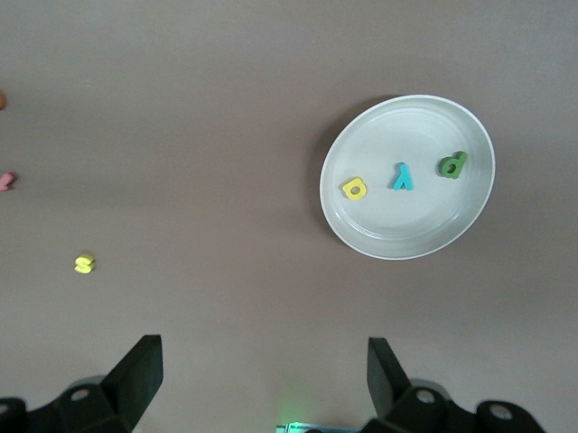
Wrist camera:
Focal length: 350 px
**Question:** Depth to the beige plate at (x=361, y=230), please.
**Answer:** 44.0 centimeters, roughly.

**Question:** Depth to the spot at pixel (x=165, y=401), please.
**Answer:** 59.0 centimeters, roughly.

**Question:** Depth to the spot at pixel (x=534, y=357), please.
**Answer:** 54.5 centimeters, roughly.

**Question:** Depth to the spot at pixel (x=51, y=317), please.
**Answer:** 51.0 centimeters, roughly.

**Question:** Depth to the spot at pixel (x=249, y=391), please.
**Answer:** 57.8 centimeters, roughly.

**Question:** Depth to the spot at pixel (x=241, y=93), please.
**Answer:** 37.9 centimeters, roughly.

